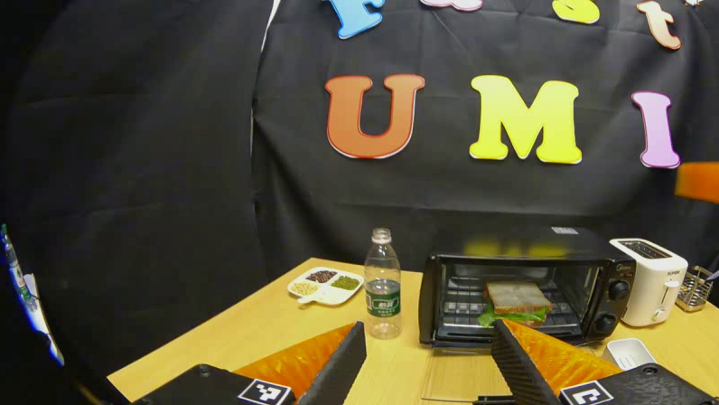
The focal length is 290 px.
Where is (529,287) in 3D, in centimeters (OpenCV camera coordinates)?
(29.2, 17.7, 42.5)

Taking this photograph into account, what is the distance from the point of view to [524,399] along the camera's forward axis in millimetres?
72

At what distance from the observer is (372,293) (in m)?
0.421

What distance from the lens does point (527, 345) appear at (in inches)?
3.81

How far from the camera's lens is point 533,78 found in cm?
65.6

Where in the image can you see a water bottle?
[382, 295]

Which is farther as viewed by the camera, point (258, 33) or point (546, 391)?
point (258, 33)

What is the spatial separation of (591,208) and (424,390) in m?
0.695

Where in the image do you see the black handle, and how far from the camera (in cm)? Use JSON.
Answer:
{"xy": [496, 401], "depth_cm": 23.2}

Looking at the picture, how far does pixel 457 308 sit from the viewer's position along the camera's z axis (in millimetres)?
429

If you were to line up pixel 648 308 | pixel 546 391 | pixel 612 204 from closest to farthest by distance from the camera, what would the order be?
pixel 546 391 → pixel 648 308 → pixel 612 204

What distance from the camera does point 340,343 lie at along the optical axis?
0.395 feet

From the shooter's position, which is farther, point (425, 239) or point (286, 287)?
point (425, 239)

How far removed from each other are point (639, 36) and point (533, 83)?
535 mm

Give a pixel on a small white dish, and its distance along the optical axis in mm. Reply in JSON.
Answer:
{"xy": [629, 352], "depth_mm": 221}

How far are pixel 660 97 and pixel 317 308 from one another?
3.831 feet

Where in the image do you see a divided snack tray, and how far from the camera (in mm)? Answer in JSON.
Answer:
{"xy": [325, 285], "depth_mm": 611}

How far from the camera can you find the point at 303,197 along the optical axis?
0.882 meters

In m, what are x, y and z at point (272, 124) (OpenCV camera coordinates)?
(-0.290, -0.275, 0.867)

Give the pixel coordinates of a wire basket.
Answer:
[696,287]

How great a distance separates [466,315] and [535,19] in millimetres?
981

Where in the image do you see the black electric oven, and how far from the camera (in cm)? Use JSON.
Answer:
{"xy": [525, 295], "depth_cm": 39.9}

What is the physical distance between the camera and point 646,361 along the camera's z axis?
0.571 ft
